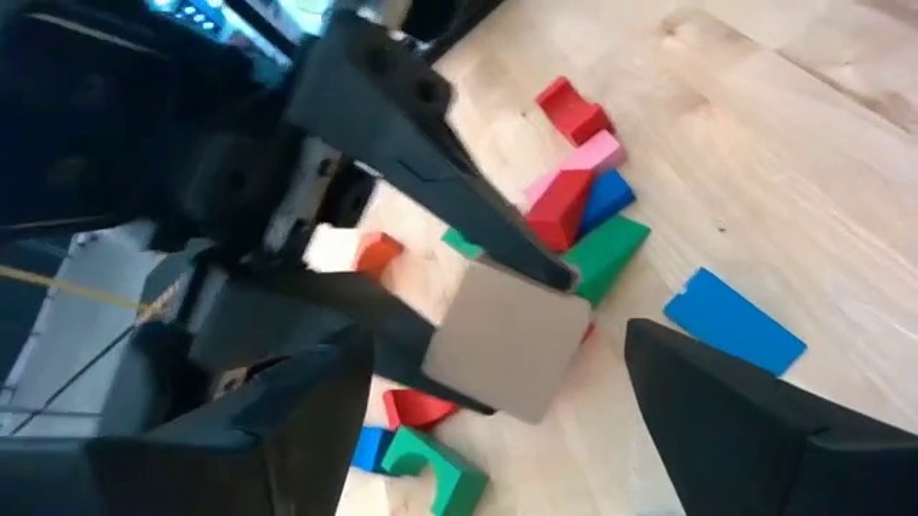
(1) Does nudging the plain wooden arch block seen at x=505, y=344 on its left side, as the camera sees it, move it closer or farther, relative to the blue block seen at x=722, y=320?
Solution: closer
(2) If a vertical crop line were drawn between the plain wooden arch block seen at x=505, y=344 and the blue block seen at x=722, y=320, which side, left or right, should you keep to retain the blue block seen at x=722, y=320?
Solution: right
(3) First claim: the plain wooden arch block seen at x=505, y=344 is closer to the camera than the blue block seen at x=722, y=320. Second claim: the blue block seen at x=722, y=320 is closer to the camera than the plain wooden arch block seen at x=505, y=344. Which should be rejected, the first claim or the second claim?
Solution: the second claim
